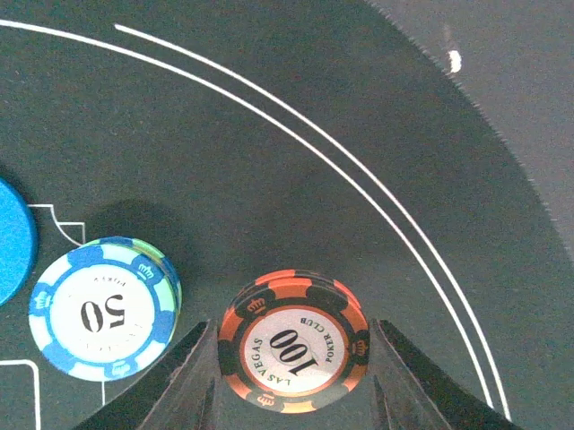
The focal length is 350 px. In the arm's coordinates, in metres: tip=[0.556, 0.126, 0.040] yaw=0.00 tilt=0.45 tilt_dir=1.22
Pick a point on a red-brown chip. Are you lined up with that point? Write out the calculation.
Red-brown chip: at (294, 345)
Going straight down, the gripper lands at: (293, 338)
Error right in the image ~ -0.001 m
Error up in the image ~ 0.000 m
Image right, in the arm's axes = (cos(yaw), sin(yaw)) = (cos(0.00), sin(0.00)) = (1.000, 0.000)
Image up, in the arm's axes = (-sin(yaw), cos(yaw)) = (0.000, 1.000)
Move = error right * image right + error up * image up = -0.001 * (1.000, 0.000) + 0.000 * (0.000, 1.000) = (-0.001, 0.000) m
Goal = tip + move = (0.556, 0.126) + (-0.001, 0.000) = (0.555, 0.126) m
Length of the move = sqrt((-0.001)**2 + 0.000**2) = 0.001 m
Lined up (within 0.02 m)? 0.001 < 0.02, so yes
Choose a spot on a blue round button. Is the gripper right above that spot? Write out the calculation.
Blue round button: at (13, 240)
Going straight down, the gripper lands at: (293, 338)
Error right in the image ~ -0.081 m
Error up in the image ~ 0.026 m
Image right, in the arm's axes = (cos(yaw), sin(yaw)) = (cos(0.00), sin(0.00)) = (1.000, 0.000)
Image up, in the arm's axes = (-sin(yaw), cos(yaw)) = (0.000, 1.000)
Move = error right * image right + error up * image up = -0.081 * (1.000, 0.000) + 0.026 * (0.000, 1.000) = (-0.081, 0.026) m
Goal = tip + move = (0.556, 0.126) + (-0.081, 0.026) = (0.475, 0.152) m
Length of the move = sqrt((-0.081)**2 + 0.026**2) = 0.085 m
Lined up (within 0.02 m)? 0.085 >= 0.02, so no
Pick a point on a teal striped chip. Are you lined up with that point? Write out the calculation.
Teal striped chip: at (100, 320)
Going straight down, the gripper lands at: (293, 338)
Error right in the image ~ -0.054 m
Error up in the image ~ 0.003 m
Image right, in the arm's axes = (cos(yaw), sin(yaw)) = (cos(0.00), sin(0.00)) = (1.000, 0.000)
Image up, in the arm's axes = (-sin(yaw), cos(yaw)) = (0.000, 1.000)
Move = error right * image right + error up * image up = -0.054 * (1.000, 0.000) + 0.003 * (0.000, 1.000) = (-0.054, 0.003) m
Goal = tip + move = (0.556, 0.126) + (-0.054, 0.003) = (0.502, 0.129) m
Length of the move = sqrt((-0.054)**2 + 0.003**2) = 0.054 m
Lined up (within 0.02 m)? 0.054 >= 0.02, so no
